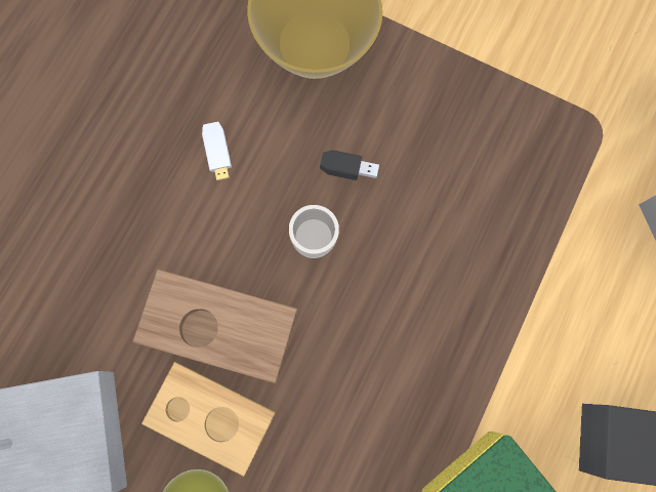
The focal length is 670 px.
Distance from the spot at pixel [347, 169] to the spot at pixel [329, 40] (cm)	10
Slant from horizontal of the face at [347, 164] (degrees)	1
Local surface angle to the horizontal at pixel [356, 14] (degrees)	67
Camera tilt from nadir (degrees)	12
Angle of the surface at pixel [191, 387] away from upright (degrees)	90
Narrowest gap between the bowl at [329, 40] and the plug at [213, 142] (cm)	5
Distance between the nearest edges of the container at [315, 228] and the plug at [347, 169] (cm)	3
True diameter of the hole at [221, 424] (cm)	2
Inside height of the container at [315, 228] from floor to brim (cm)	2
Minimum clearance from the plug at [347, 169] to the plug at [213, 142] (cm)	6
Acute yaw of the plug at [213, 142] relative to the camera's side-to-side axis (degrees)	77
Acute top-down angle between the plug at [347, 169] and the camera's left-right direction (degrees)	12
